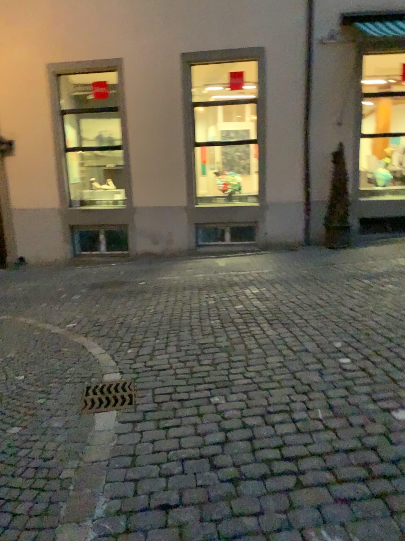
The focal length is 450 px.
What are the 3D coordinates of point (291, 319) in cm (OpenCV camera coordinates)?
(99, 60, 492)

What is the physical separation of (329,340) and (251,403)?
56.9 inches

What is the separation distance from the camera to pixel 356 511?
1955 mm

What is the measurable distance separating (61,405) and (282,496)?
1759 millimetres

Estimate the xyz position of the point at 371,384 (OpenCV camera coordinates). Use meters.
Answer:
(1.20, 0.85, 3.17)

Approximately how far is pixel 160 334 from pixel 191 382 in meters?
1.38

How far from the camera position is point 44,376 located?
3744mm

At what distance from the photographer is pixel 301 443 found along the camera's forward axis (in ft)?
8.20

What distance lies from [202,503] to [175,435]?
0.64m

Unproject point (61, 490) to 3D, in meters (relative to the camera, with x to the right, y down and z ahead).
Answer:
(-0.71, 1.13, 2.24)

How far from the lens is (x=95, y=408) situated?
10.2ft

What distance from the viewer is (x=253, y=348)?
4168 mm

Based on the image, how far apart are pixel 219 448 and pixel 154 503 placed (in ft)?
1.75

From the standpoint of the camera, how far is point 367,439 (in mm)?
2492

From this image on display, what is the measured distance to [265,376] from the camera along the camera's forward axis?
11.5ft

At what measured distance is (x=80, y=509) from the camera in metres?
2.11

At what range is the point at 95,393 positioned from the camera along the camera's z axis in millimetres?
3371
